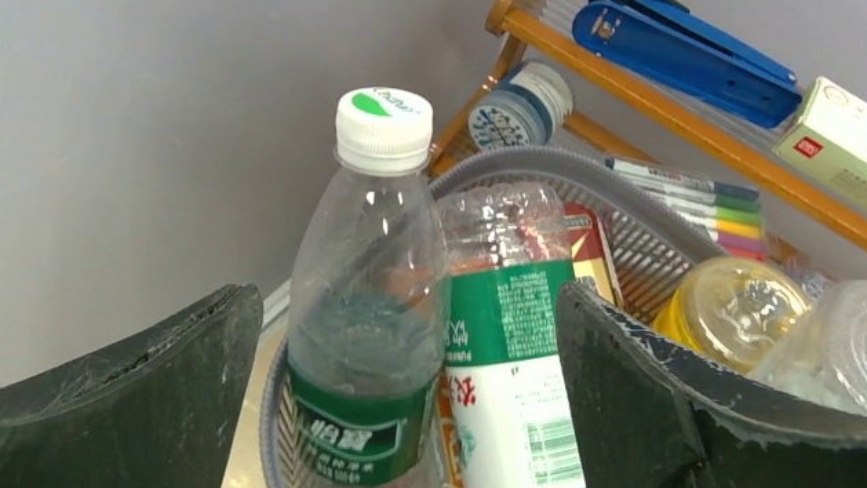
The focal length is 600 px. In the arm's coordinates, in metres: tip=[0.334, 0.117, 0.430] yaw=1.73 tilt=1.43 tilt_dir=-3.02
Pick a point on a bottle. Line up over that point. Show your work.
Bottle: at (368, 284)
Spot straight below the gripper: (364, 395)
Error right in the picture ≈ -0.003 m
Error up in the picture ≈ 0.033 m
Picture right, in the arm's axes = (cos(yaw), sin(yaw)) = (cos(1.73), sin(1.73)) = (-0.159, 0.987)
Picture up, in the arm's axes = (-sin(yaw), cos(yaw)) = (-0.987, -0.159)
Move = error right · picture right + error up · picture up = -0.003 · (-0.159, 0.987) + 0.033 · (-0.987, -0.159) = (-0.032, -0.008) m
New position = tip + move = (0.334, 0.117) + (-0.032, -0.008) = (0.302, 0.109) m
Length of the move = √((-0.032)² + (-0.008)²) = 0.033 m
Lined up before the move (within 0.02 m)? 0.033 ≥ 0.02, so no
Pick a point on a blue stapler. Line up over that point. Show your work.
Blue stapler: at (636, 26)
Spot straight below the gripper: (364, 395)
Error right in the picture ≈ 0.164 m
Error up in the picture ≈ 0.248 m
Picture right, in the arm's axes = (cos(yaw), sin(yaw)) = (cos(1.73), sin(1.73)) = (-0.159, 0.987)
Picture up, in the arm's axes = (-sin(yaw), cos(yaw)) = (-0.987, -0.159)
Move = error right · picture right + error up · picture up = 0.164 · (-0.159, 0.987) + 0.248 · (-0.987, -0.159) = (-0.271, 0.122) m
New position = tip + move = (0.334, 0.117) + (-0.271, 0.122) = (0.063, 0.239) m
Length of the move = √((-0.271)² + 0.122²) = 0.297 m
Lined up before the move (within 0.02 m)? 0.297 ≥ 0.02, so no
